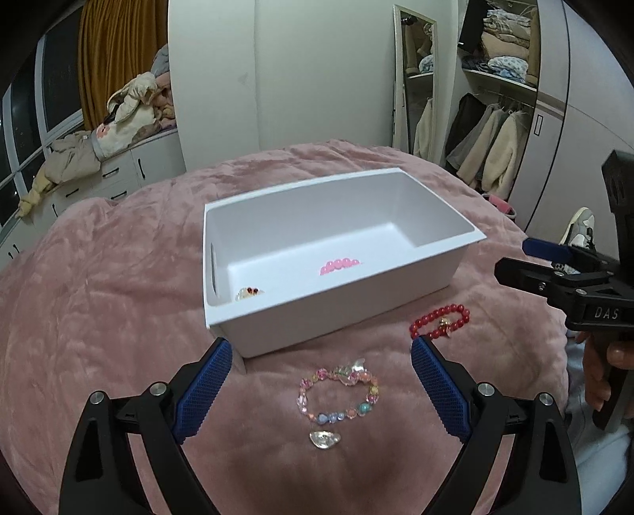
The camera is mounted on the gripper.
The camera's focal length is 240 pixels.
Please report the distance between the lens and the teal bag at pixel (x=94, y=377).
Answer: No teal bag in view, so I can't say.
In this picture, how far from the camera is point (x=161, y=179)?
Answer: About 1.175 m.
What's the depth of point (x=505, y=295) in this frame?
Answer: Around 0.272 m.
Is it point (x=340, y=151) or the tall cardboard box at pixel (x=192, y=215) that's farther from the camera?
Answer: I can't spot any tall cardboard box.
